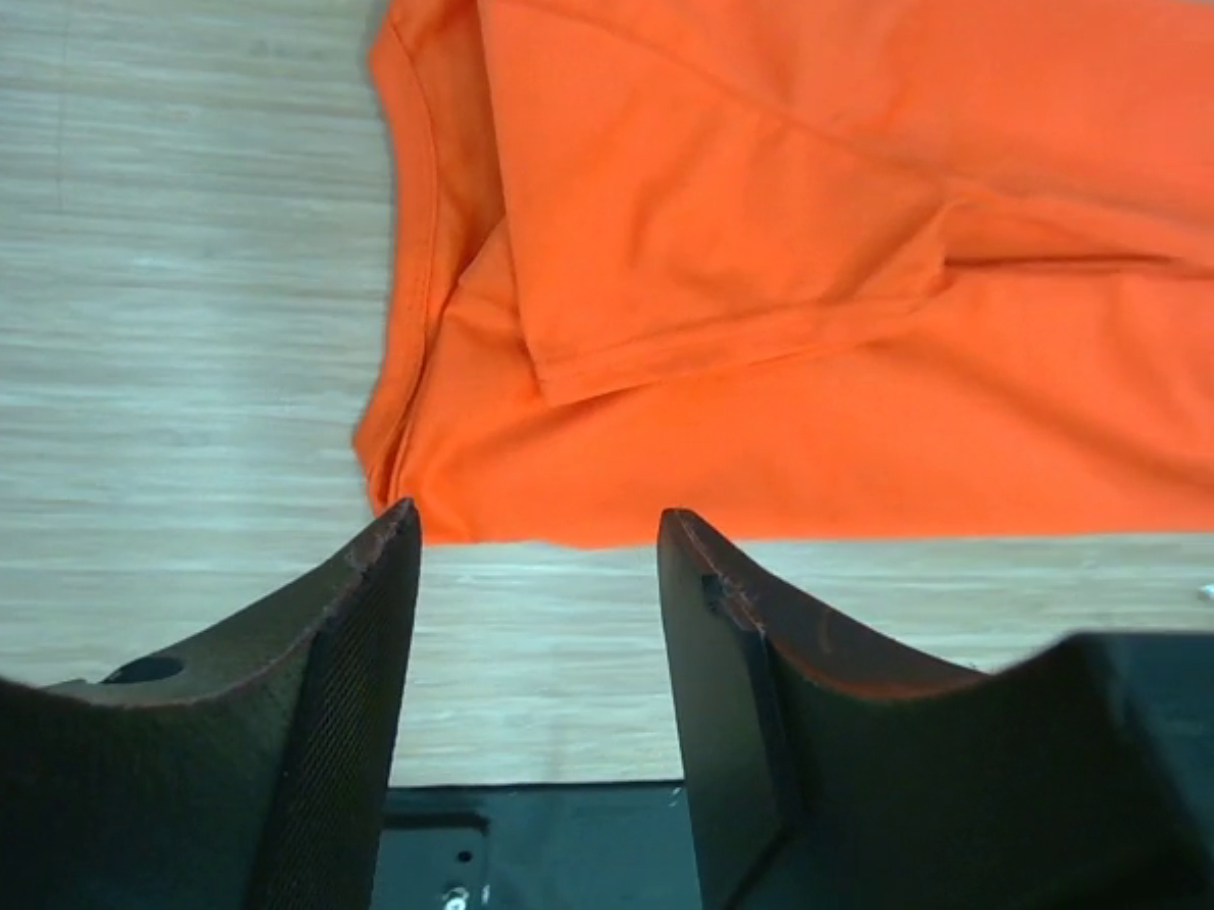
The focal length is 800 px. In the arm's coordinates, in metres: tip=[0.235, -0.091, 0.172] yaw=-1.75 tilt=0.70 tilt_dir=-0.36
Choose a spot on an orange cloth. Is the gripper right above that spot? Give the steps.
Orange cloth: pixel (802, 235)
Spot straight below the gripper: (486, 396)
Gap right in the picture: about 0.121 m
Gap up in the picture: about 0.060 m
Picture right, in the arm's axes = (cos(yaw), sin(yaw)) = (cos(-1.75), sin(-1.75)) = (-0.178, -0.984)
Picture up, in the arm's axes = (-sin(yaw), cos(yaw)) = (0.984, -0.178)
Move = gap right * picture right + gap up * picture up = 0.121 * (-0.178, -0.984) + 0.060 * (0.984, -0.178) = (0.038, -0.130) m
Goal = tip + move = (0.235, -0.091) + (0.038, -0.130) = (0.273, -0.221) m
Distance to move = sqrt(0.038^2 + (-0.130)^2) = 0.135 m
Lined up (within 0.02 m)? 0.135 >= 0.02, so no
